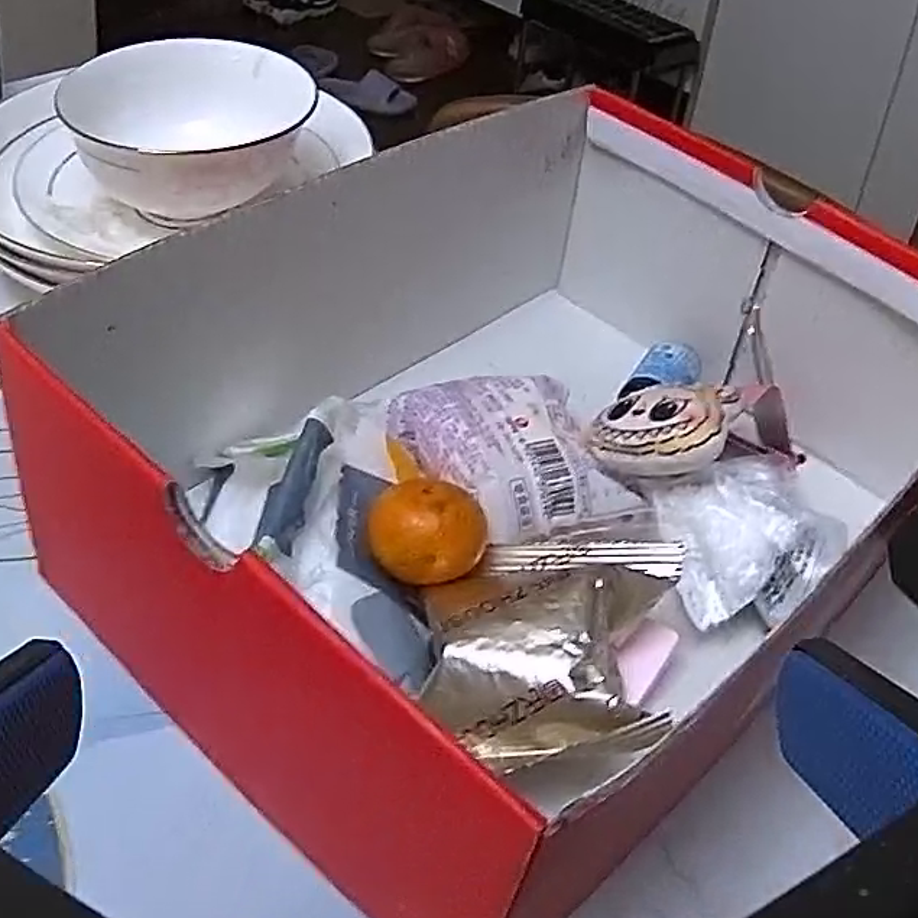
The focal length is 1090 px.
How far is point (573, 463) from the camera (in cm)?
36.0
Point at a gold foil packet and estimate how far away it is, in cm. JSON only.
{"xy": [531, 671], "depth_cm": 29.2}
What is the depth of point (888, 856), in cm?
7.1
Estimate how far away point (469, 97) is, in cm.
242.1
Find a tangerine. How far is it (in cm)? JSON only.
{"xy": [428, 528], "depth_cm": 32.7}
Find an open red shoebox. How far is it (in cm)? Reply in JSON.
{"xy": [282, 671], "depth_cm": 24.4}
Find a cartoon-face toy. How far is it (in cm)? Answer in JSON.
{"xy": [661, 430], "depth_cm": 36.1}
